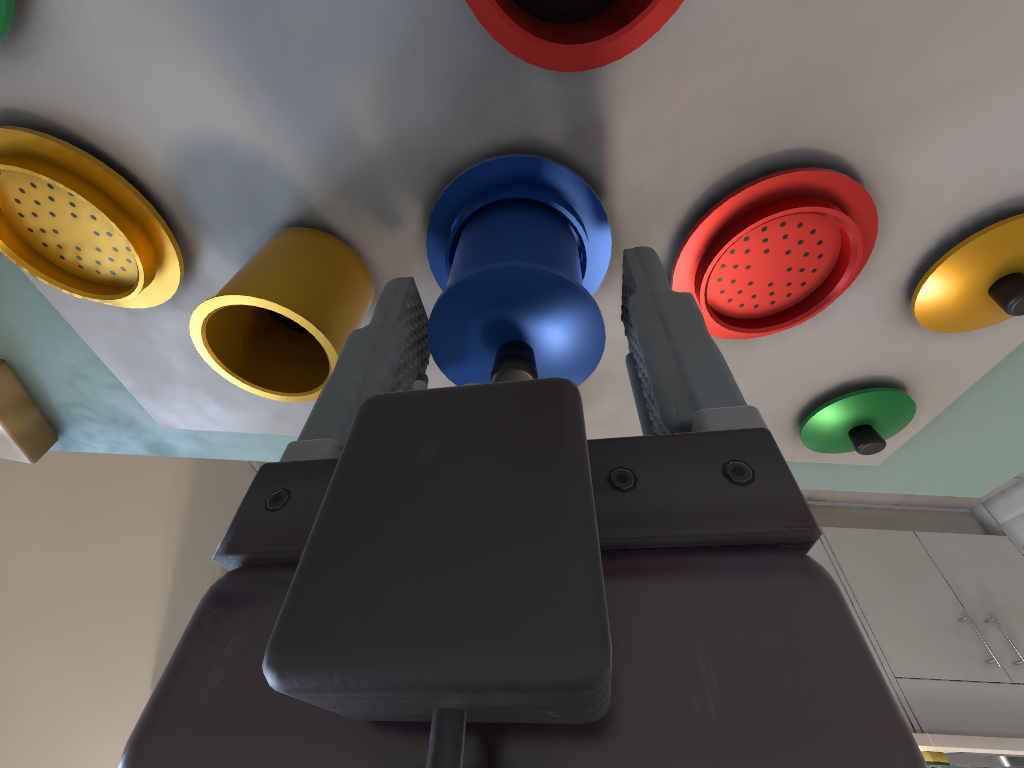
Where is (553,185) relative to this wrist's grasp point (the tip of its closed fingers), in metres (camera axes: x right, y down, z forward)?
(0.012, -0.042, 0.003)

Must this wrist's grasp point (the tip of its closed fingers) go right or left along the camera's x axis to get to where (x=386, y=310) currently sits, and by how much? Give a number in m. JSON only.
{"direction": "left", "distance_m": 0.043}

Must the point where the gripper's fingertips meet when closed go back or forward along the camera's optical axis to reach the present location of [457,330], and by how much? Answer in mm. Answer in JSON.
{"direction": "back", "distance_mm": 24}

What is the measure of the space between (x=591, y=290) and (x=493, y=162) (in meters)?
0.068

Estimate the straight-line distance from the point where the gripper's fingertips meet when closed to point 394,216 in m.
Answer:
0.069

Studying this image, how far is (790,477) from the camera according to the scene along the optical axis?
0.064 m

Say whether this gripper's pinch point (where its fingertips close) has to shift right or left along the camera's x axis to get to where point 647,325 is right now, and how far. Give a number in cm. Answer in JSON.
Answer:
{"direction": "right", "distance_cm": 3.2}

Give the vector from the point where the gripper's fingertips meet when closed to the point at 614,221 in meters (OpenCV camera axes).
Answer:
(0.040, -0.036, 0.021)

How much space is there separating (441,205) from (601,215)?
63 mm

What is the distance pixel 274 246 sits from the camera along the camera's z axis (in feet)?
0.556

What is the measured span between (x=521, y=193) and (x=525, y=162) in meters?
0.012

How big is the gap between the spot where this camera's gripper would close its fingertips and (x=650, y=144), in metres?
0.074

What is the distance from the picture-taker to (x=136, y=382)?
0.259m

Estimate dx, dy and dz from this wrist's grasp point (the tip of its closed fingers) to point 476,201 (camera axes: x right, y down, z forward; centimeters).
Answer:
(-1.6, -3.6, 0.2)

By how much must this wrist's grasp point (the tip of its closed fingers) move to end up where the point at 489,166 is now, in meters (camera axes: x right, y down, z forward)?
(-0.011, -0.047, -0.001)

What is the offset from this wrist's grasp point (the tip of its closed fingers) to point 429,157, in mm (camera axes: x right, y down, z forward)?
(-35, -54, 6)

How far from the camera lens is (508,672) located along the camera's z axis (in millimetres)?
34

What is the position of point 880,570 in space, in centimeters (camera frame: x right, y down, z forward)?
(142.2, 72.0, 162.8)

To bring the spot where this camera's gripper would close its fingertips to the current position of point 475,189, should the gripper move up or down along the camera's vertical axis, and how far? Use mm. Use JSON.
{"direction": "up", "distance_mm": 42}

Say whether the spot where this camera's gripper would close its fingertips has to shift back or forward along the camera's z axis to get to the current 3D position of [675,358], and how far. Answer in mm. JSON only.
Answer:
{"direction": "back", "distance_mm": 55}
